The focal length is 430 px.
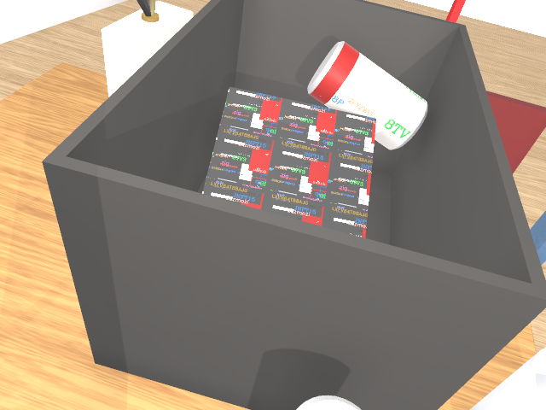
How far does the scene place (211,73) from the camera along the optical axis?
1.492ft

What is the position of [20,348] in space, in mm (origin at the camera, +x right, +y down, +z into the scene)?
(-215, 122, 369)

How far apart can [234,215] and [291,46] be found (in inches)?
14.92

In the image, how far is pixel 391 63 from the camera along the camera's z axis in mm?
522

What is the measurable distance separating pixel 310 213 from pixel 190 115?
150mm

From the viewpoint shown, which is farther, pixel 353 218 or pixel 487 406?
pixel 353 218

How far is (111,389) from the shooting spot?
0.357 metres

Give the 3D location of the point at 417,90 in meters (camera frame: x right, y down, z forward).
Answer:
(0.179, -0.141, 0.537)

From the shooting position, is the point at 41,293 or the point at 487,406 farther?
the point at 41,293

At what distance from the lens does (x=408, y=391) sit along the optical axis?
289 mm

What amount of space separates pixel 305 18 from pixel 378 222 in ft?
0.861

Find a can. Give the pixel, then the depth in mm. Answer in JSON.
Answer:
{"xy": [368, 95], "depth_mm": 453}

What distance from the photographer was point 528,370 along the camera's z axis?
0.309 metres

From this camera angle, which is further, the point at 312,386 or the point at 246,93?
the point at 246,93

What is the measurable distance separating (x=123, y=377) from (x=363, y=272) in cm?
24.9

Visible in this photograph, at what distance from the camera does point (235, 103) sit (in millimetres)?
444

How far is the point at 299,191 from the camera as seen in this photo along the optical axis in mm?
417

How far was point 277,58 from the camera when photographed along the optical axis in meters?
0.548
